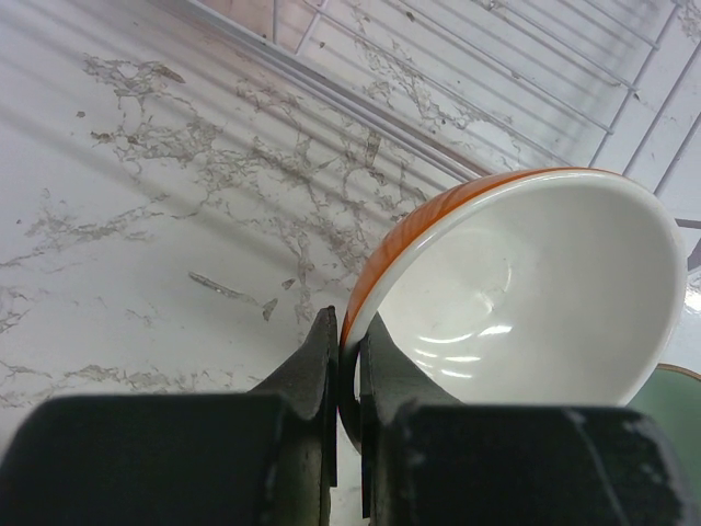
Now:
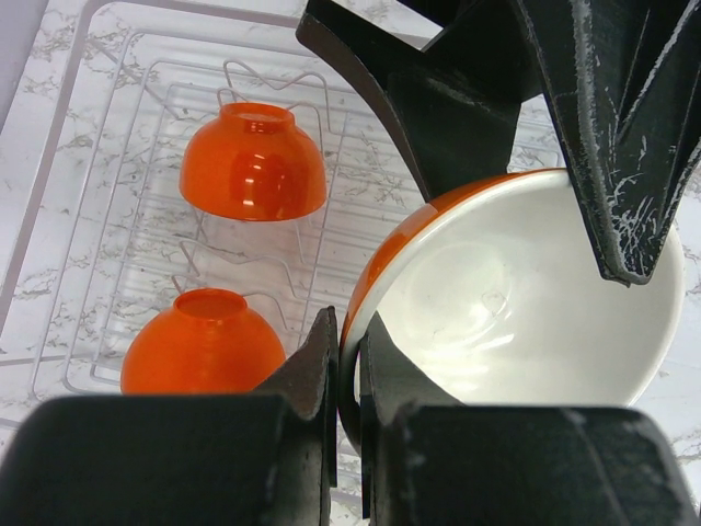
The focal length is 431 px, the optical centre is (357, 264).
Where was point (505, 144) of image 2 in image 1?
moved
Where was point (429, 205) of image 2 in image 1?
moved
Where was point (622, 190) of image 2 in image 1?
out of view
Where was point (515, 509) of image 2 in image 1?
on the gripper
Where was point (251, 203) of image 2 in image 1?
out of view
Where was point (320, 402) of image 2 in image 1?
on the gripper
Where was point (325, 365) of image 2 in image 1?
on the gripper
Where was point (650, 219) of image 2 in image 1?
moved
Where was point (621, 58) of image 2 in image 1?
moved
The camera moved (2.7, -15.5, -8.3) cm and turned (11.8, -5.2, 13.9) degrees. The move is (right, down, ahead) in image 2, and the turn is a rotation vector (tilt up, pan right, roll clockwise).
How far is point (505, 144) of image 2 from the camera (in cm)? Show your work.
In image 1: it moved, so can't triangulate
Estimated depth ≈ 18.1 cm
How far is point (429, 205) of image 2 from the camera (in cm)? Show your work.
In image 1: it moved, so can't triangulate
Estimated depth ≈ 12.2 cm
